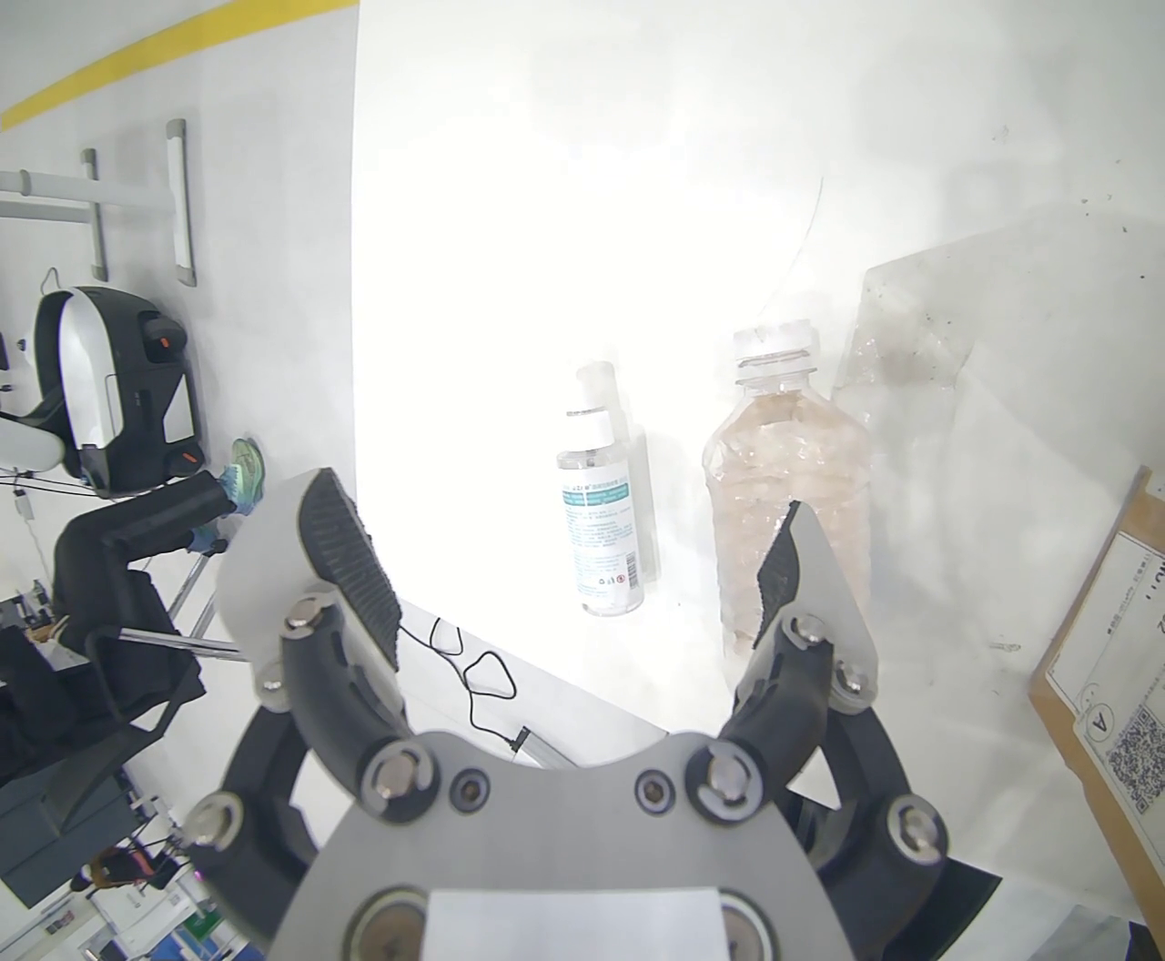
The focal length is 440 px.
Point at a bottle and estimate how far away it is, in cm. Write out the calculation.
Position in the image: (592, 465)
Opposite edges: (562, 497), (630, 489)
Size in the image = sqrt((630 - 562)^2 + (497 - 489)^2) = 68 px
True size ≈ 3.7 cm
Depth = focal length * true size / size in the image = 440 * 3.7 / 68 = 23.9 cm
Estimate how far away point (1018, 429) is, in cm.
17.2
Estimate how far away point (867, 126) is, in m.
0.165
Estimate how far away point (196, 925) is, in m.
3.879
